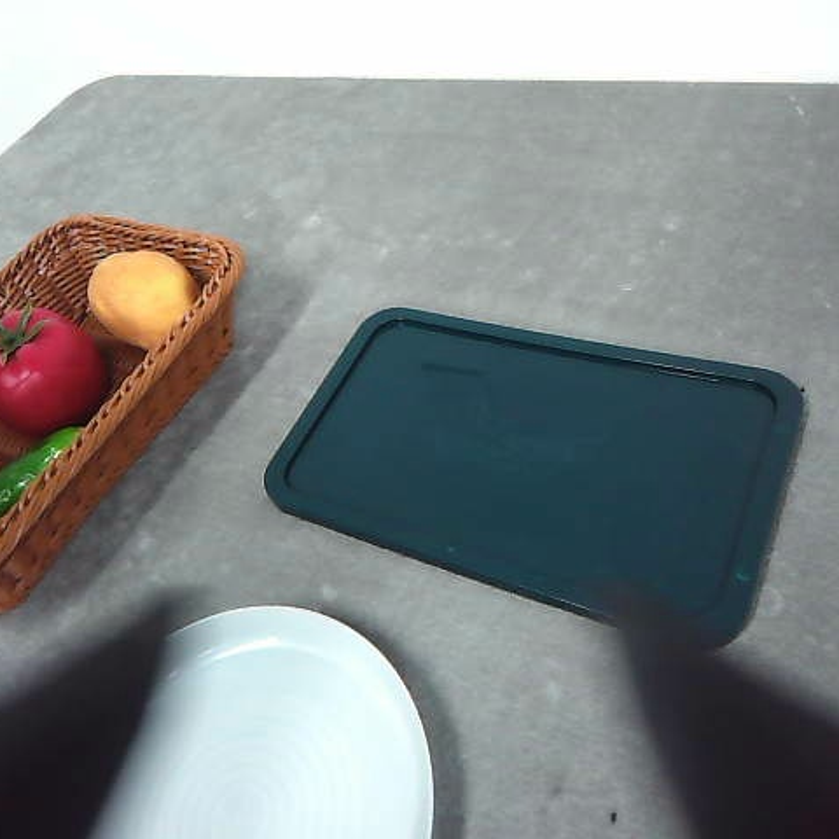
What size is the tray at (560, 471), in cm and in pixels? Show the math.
Real span: about 26.7 cm
Edge pixels: (303, 414), (775, 514)
Apparent span = sqrt((775 - 303)^2 + (514 - 414)^2) = 482 px
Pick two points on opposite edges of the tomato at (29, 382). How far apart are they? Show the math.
Real span: about 7.5 cm
Edge pixels: (5, 423), (67, 320)
Apparent span = sqrt((67 - 5)^2 + (423 - 320)^2) = 120 px
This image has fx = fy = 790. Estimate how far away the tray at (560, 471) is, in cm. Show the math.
Distance = focal length * real span / apparent span = 790 * 26.7 / 482 = 43.8 cm
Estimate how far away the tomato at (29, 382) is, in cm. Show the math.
Distance = focal length * real span / apparent span = 790 * 7.5 / 120 = 49.4 cm
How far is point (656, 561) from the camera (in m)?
0.377
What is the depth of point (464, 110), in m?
0.681
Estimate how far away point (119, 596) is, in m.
0.448
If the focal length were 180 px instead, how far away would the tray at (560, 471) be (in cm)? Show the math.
Distance = focal length * real span / apparent span = 180 * 26.7 / 482 = 10.0 cm
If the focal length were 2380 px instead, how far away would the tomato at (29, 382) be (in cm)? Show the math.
Distance = focal length * real span / apparent span = 2380 * 7.5 / 120 = 148.8 cm
